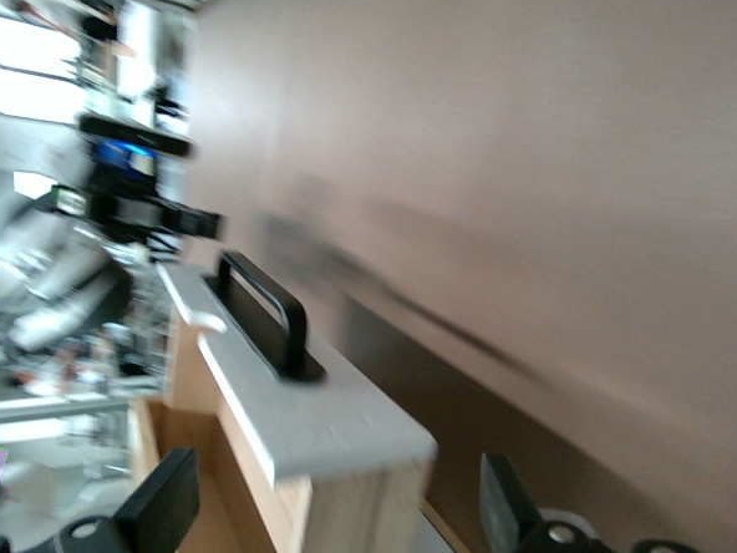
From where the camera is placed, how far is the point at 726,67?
8.58 inches

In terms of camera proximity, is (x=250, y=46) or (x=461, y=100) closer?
(x=461, y=100)

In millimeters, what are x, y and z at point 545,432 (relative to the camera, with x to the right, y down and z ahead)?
(112, 99, 300)

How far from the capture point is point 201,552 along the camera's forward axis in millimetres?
390

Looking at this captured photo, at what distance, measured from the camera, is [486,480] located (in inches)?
5.49

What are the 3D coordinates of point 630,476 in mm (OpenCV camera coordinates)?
(141, 107, 252)

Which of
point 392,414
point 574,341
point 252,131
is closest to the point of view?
point 392,414

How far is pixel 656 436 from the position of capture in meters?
0.24

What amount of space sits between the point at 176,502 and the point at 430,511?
30.2cm

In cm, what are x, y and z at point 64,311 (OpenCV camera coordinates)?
(-33.5, 3.9, 53.0)

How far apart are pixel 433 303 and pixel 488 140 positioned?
0.14 metres

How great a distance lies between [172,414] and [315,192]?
11.85 inches

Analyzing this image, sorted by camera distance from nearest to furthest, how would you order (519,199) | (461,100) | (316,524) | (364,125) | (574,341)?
(316,524) → (574,341) → (519,199) → (461,100) → (364,125)

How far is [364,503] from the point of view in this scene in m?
0.22

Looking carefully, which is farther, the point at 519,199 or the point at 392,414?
the point at 519,199

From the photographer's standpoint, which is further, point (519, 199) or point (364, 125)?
point (364, 125)

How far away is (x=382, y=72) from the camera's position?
1.542 feet

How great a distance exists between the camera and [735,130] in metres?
0.21

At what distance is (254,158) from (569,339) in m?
0.65

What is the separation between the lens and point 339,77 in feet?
1.81

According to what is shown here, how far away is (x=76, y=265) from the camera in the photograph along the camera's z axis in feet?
1.73

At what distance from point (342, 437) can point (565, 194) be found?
0.20 metres

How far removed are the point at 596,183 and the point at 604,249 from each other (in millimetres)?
38
